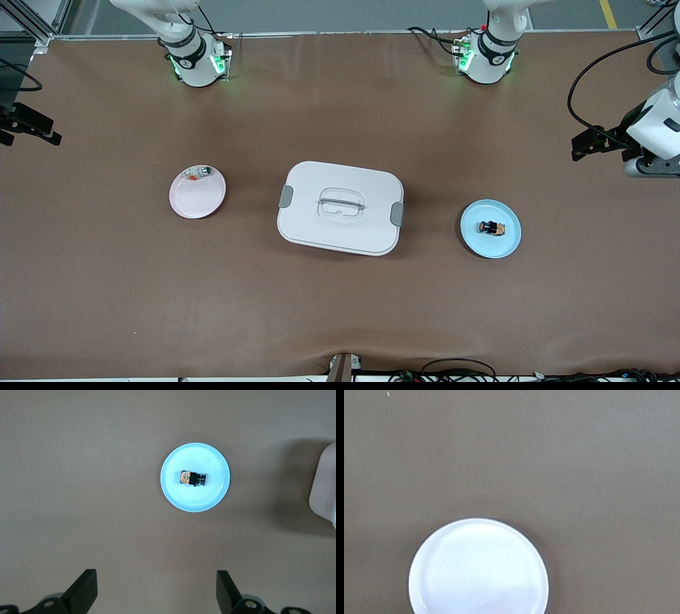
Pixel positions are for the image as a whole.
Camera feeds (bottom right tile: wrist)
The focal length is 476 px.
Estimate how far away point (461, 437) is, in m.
0.615
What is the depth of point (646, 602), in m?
0.634
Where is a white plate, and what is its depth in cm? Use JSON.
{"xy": [473, 572], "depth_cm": 63.4}
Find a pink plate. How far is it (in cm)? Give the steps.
Location: (451, 563)
Opposite edges: (408, 587), (549, 587)
Size in the image = 549 − 408 = 141 px
Real size ≈ 18.6 cm
Distance = focal length × real size / size in the image = 476 × 18.6 / 141 = 62.8 cm
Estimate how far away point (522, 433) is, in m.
0.611
